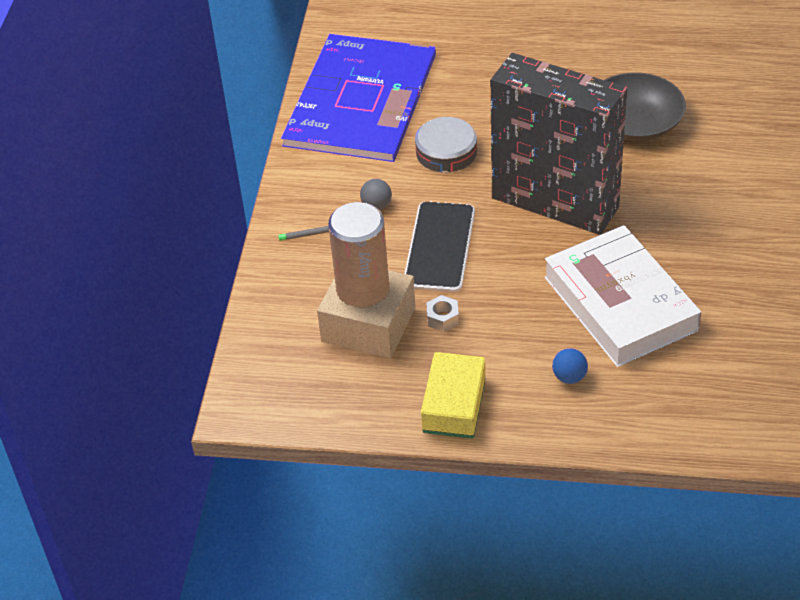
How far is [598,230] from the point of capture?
2087 mm

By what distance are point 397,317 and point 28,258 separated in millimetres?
452

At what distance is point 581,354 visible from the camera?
1906mm

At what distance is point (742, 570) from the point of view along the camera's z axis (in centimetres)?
272.8

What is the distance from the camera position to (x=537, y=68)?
6.583 feet

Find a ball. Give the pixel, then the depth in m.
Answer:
(376, 193), 2.115 m

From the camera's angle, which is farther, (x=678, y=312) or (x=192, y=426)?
(x=192, y=426)

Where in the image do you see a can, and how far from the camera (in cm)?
[359,254], 187.4 cm

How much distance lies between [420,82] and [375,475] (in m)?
0.880

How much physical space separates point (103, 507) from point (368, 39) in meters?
0.787

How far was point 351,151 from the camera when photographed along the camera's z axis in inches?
87.34

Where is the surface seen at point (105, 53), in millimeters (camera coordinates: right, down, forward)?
(-402, -336, 2176)

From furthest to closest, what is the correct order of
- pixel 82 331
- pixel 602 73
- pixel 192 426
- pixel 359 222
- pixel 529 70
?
pixel 192 426 > pixel 602 73 > pixel 82 331 > pixel 529 70 > pixel 359 222

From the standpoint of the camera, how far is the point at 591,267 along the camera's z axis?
200.6 cm

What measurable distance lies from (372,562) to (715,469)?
106.7cm

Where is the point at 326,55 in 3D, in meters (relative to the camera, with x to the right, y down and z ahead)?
(-0.108, -0.360, 2.352)

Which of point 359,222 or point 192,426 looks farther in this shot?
point 192,426

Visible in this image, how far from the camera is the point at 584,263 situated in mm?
2011

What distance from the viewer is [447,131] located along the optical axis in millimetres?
2195
